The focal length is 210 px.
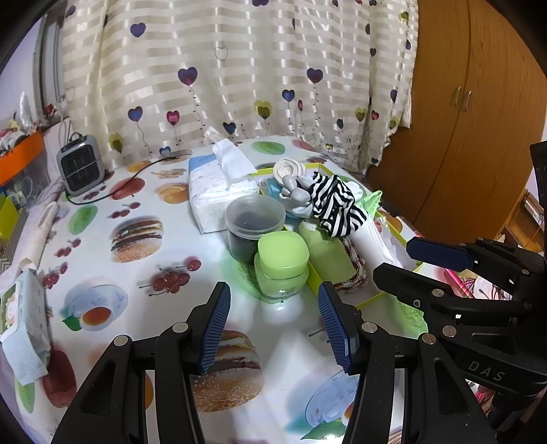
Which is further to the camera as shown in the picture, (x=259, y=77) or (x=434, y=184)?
(x=434, y=184)

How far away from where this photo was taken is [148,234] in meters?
0.281

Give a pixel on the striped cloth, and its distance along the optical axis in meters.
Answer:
(337,204), 0.239 meters

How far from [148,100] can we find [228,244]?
0.521m

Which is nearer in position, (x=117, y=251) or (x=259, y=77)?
(x=117, y=251)

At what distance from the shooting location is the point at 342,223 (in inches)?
9.28

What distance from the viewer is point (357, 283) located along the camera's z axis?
21.1 centimetres

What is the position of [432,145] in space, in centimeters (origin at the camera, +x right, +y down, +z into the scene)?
(72.1, -39.2, 69.1)

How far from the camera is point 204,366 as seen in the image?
0.213 feet

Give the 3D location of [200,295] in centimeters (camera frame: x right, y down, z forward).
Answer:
(-8.2, 7.2, 22.1)

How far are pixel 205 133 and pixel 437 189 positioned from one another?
1.003 metres

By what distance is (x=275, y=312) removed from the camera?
0.703ft

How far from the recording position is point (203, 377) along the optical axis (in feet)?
0.511

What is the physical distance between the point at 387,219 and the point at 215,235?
29.6 centimetres

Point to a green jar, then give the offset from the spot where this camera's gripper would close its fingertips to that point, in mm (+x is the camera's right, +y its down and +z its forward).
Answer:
(281,263), offset (8, -7, 58)

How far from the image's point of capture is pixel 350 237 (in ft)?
0.783

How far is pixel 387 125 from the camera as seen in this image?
773 mm

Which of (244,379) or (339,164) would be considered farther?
(339,164)

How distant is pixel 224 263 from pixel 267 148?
374 millimetres
